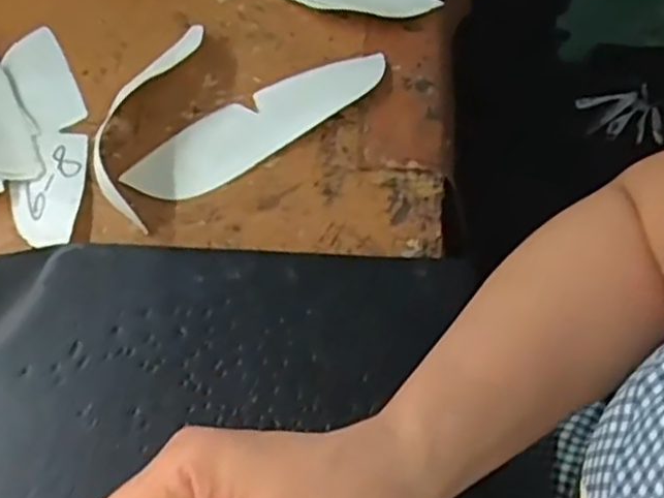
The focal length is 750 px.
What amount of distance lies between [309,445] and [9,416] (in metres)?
0.21

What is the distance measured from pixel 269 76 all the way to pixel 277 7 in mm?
61

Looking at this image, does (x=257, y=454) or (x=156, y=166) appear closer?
(x=257, y=454)

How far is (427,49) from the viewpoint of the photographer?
0.55 m

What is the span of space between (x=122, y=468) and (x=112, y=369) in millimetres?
56

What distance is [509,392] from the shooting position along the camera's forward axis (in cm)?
31.3

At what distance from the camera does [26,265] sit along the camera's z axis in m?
0.46

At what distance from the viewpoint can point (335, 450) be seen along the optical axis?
10.83 inches

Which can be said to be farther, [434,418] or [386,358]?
[386,358]

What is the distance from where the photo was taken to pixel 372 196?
497 millimetres

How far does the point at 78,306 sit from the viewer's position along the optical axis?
0.43 metres

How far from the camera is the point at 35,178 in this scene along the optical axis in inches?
19.61

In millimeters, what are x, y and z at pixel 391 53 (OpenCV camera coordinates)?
(43, -142, 546)

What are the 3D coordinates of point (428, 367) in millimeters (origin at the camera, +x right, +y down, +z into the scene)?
(41, 50, 319)

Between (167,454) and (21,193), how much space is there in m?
0.28

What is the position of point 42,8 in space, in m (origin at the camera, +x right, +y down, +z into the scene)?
(-0.228, -0.190, 0.593)

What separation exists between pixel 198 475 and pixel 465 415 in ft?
0.35

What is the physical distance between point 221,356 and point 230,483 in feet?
0.53

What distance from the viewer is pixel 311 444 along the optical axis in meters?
0.28

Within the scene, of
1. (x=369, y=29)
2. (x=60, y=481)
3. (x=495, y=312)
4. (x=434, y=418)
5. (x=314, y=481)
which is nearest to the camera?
(x=314, y=481)

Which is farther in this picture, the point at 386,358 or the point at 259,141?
the point at 259,141

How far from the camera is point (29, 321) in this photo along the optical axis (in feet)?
1.41

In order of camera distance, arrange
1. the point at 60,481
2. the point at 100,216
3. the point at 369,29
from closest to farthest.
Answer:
the point at 60,481 < the point at 100,216 < the point at 369,29
